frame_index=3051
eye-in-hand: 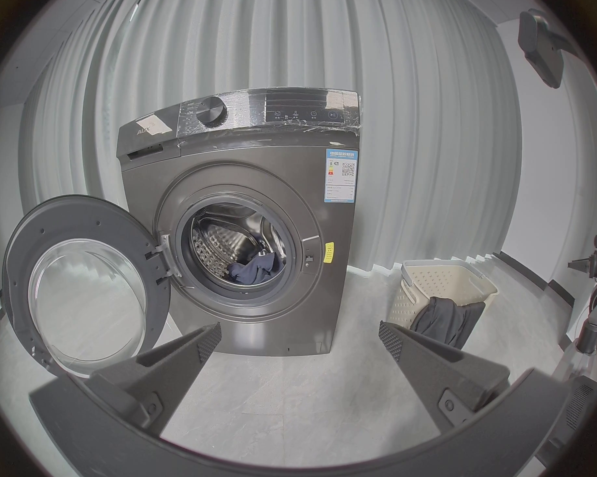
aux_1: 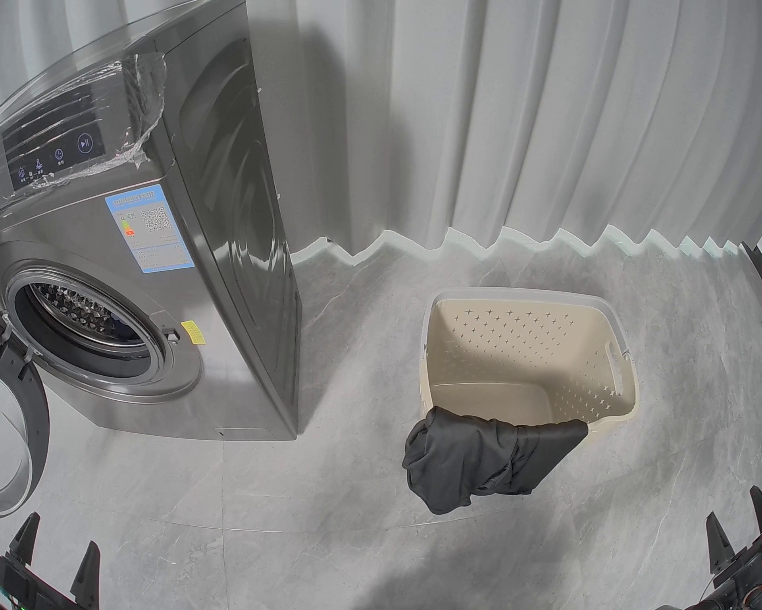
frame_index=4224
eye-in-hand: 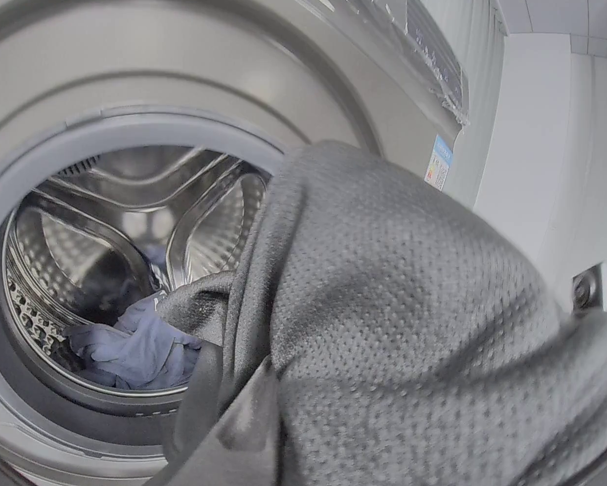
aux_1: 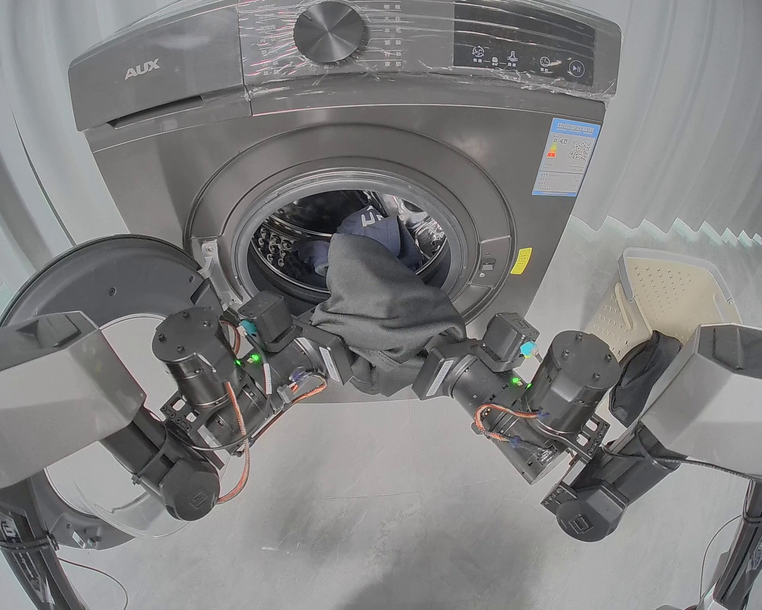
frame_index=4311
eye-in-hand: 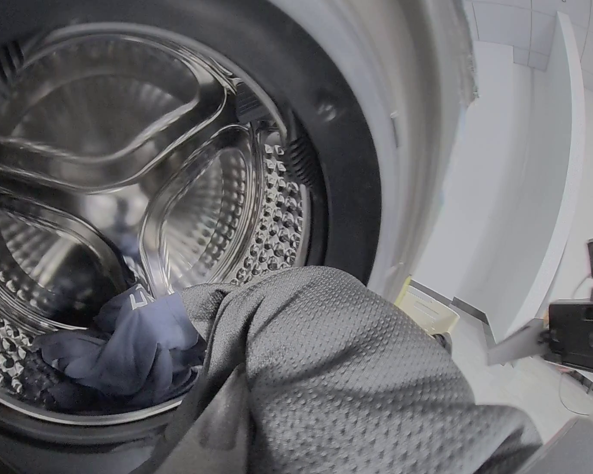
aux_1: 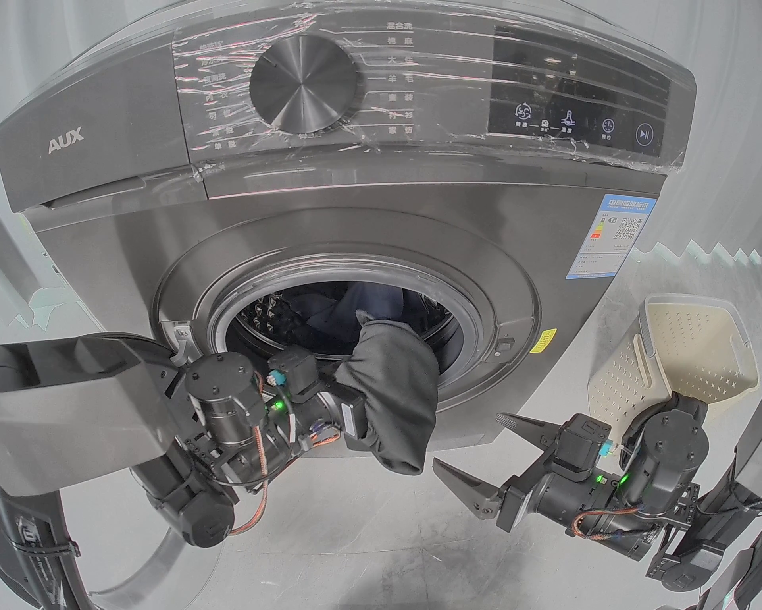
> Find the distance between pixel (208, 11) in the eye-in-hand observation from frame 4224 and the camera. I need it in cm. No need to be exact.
About 10 centimeters
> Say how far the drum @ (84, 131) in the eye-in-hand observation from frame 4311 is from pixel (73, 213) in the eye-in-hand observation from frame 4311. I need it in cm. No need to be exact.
About 11 centimeters
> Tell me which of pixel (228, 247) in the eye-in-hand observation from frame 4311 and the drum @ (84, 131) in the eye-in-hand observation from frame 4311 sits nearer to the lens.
The drum @ (84, 131) in the eye-in-hand observation from frame 4311
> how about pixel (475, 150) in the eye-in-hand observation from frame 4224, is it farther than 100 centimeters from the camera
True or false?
True
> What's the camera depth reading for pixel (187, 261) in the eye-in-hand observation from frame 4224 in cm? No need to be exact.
About 44 centimeters
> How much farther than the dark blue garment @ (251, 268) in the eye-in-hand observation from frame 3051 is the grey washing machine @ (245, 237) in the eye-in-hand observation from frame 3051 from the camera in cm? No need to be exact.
About 11 centimeters
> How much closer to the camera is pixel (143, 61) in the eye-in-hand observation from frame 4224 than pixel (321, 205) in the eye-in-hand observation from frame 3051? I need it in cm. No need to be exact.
26 centimeters
